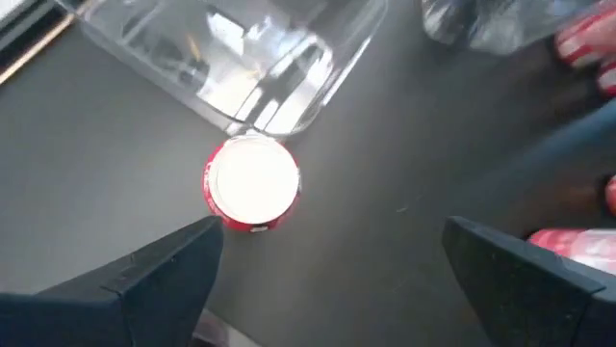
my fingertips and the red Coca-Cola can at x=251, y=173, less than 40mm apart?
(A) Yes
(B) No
(B)
